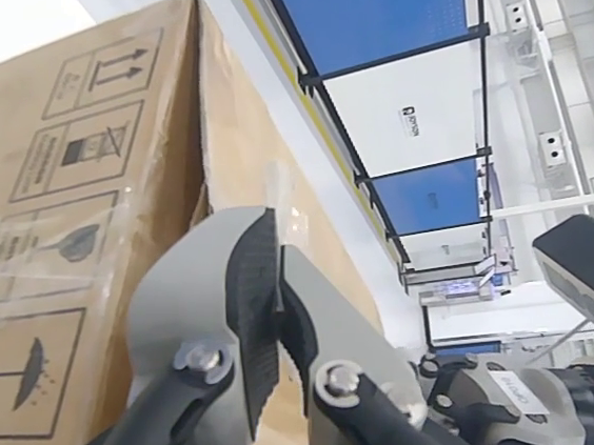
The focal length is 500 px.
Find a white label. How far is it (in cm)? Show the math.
Location: (509, 382)
Edge pixels: (500, 370), (538, 415)
Span in the image = √((538 - 500)² + (415 - 370)²) = 59 px
Actual span ≈ 3.0 cm
Depth = focal length · actual span / span in the image = 500 · 3.0 / 59 = 25.4 cm
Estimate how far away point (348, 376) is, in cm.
8.7
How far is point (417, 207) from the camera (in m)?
4.719
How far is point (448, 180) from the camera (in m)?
4.276
